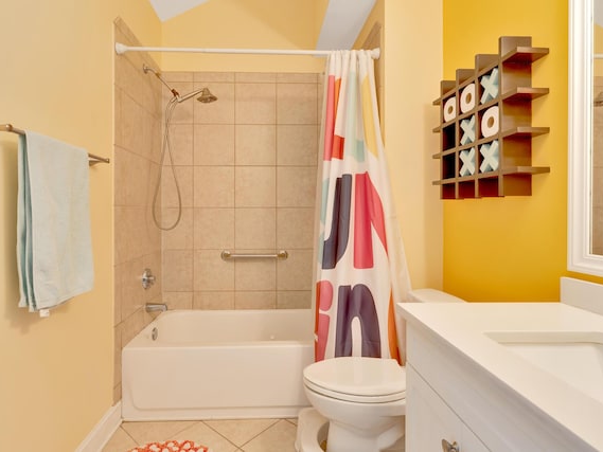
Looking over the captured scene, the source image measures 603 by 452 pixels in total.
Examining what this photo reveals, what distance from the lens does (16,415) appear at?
4.04 feet

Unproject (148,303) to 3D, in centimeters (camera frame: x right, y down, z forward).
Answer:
(-97, 49, 247)

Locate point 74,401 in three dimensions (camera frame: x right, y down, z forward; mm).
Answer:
(-931, 723, 1594)

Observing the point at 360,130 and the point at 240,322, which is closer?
the point at 360,130

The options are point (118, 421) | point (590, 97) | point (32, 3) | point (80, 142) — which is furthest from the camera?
point (118, 421)

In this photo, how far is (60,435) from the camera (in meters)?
1.49

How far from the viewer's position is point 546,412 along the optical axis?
515mm

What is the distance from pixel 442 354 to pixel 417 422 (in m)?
0.26

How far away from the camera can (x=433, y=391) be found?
0.89 m

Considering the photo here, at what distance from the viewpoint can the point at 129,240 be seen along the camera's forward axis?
7.24 ft

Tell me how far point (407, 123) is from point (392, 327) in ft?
3.54

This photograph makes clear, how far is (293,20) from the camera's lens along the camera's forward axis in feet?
9.57

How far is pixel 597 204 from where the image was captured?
111cm

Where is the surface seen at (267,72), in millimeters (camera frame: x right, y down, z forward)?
(-253, -1148, 2892)

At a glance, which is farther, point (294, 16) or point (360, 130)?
point (294, 16)

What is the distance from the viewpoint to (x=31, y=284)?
121 cm

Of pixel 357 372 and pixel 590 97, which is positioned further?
pixel 357 372

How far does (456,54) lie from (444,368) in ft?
5.48

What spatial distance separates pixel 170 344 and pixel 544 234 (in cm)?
182

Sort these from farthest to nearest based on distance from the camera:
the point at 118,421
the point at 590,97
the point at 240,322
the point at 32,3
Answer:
the point at 240,322, the point at 118,421, the point at 32,3, the point at 590,97

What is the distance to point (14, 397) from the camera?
1224mm

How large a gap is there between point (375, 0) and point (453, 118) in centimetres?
93

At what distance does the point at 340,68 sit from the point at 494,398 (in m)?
1.81
